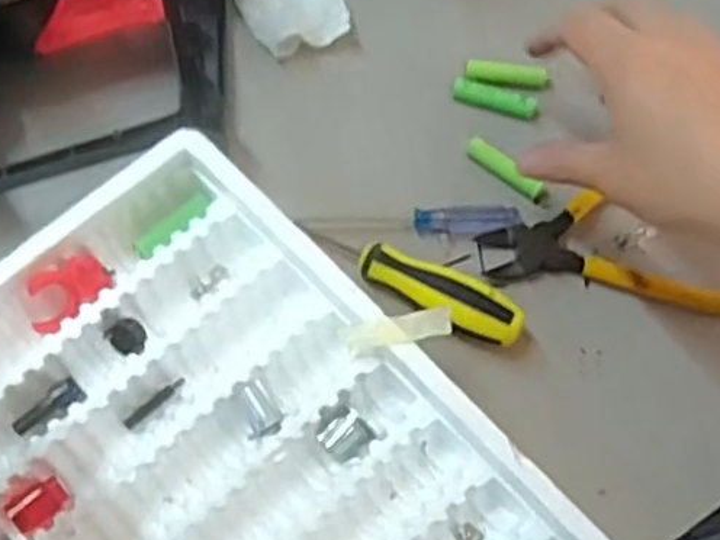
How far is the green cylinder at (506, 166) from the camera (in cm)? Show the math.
Endpoints: (467, 142), (546, 197)
True span ≈ 4.8 cm
Span in pixels = sqrt((546 - 467)^2 + (197 - 142)^2) = 96 px
Focal length ≈ 890 px
Depth = focal length * true span / span in pixels = 890 * 4.8 / 96 = 44.5 cm
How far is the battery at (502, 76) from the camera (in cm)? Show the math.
Endpoints: (464, 69), (550, 80)
True span ≈ 4.5 cm
Span in pixels = sqrt((550 - 464)^2 + (80 - 69)^2) = 87 px
Depth = focal length * true span / span in pixels = 890 * 4.5 / 87 = 46.0 cm
